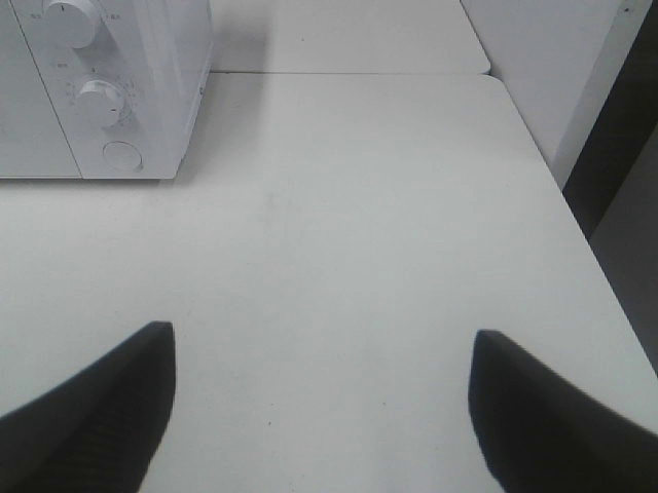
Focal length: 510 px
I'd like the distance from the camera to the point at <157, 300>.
43.6 cm.

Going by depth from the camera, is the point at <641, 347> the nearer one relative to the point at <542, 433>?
No.

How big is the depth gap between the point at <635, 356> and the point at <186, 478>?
7.0 cm.

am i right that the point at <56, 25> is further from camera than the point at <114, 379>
Yes.

